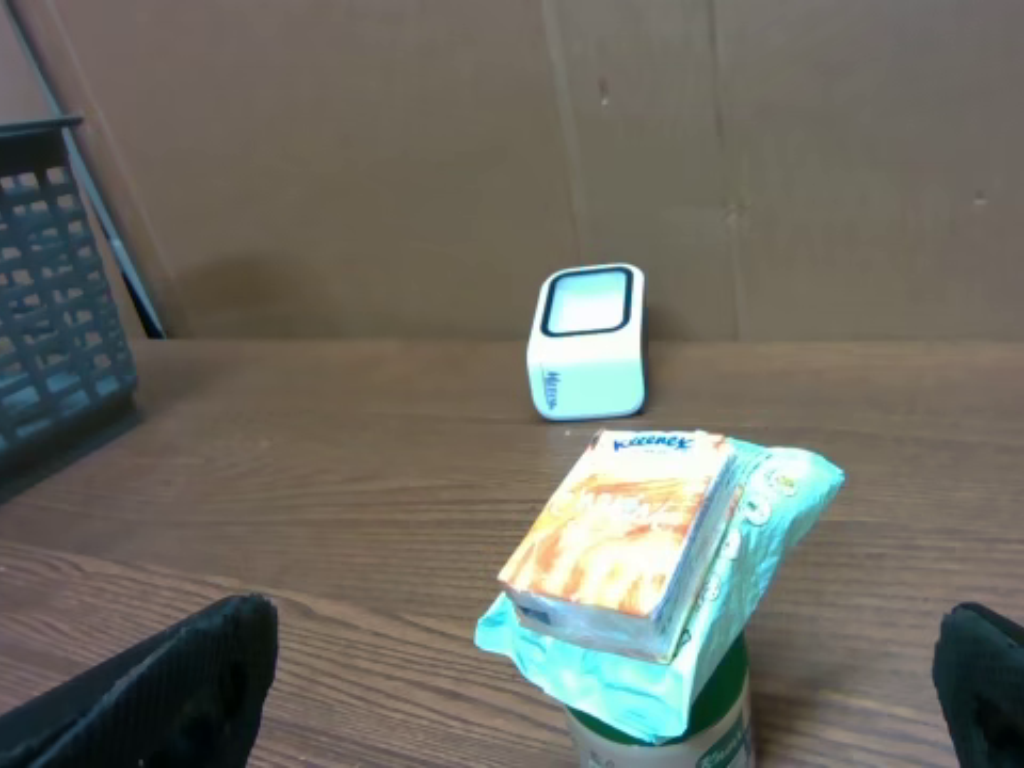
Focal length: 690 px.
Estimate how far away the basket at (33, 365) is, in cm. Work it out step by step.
True size ≈ 26.9 cm
Opposite edges: (34, 124), (34, 451)
Apparent size = 451 − 124 = 327 px
Distance from the camera = focal length × true size / apparent size = 690 × 26.9 / 327 = 56.8 cm
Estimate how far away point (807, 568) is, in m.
0.363
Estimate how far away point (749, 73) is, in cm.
54.3
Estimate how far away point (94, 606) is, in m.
0.422
